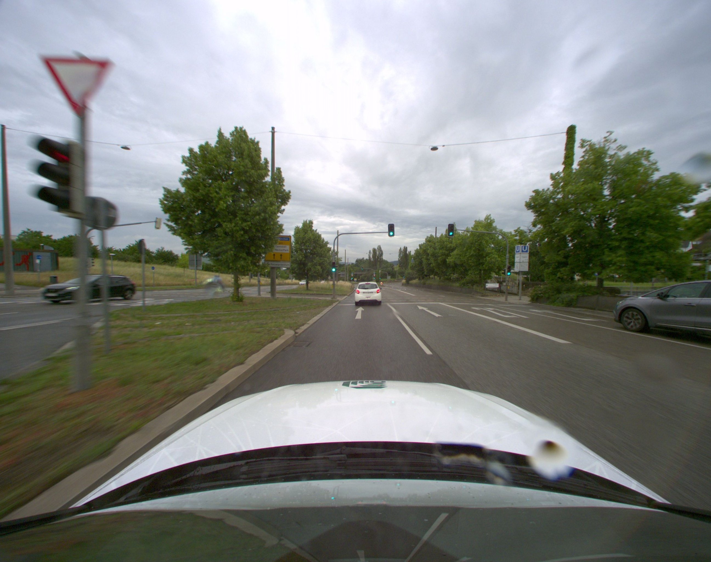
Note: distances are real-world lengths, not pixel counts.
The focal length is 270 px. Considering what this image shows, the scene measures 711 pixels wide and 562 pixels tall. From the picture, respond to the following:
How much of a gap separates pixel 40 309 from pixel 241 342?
472 inches

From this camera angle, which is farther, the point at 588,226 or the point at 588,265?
the point at 588,265

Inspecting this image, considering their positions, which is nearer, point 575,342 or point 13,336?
point 575,342

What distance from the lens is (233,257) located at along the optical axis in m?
13.5

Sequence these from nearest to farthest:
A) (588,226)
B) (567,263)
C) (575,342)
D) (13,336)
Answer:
(575,342) → (13,336) → (588,226) → (567,263)

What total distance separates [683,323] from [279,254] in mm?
18577

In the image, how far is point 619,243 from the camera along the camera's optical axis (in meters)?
13.6

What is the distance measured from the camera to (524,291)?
27573 millimetres

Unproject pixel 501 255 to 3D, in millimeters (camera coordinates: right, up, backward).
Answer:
(15360, 2586, -28955)

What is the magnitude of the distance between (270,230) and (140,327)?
729cm

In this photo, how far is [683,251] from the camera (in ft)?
42.7

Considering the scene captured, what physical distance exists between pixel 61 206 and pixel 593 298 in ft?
62.9

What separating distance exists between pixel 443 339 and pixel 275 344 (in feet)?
13.3

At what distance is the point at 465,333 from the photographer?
735cm

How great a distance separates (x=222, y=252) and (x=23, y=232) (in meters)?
111

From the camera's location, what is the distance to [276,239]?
644 inches

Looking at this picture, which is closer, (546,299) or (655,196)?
(655,196)

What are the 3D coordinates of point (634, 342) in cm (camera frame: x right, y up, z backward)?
(655, -147, -636)

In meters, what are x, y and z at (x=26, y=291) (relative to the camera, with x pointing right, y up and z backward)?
(-27.25, -0.98, -21.73)

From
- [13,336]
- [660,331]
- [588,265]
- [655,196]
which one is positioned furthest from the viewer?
[588,265]

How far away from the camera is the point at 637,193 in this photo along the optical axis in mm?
13664

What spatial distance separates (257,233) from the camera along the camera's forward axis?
1383 cm

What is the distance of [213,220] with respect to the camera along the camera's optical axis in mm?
13654
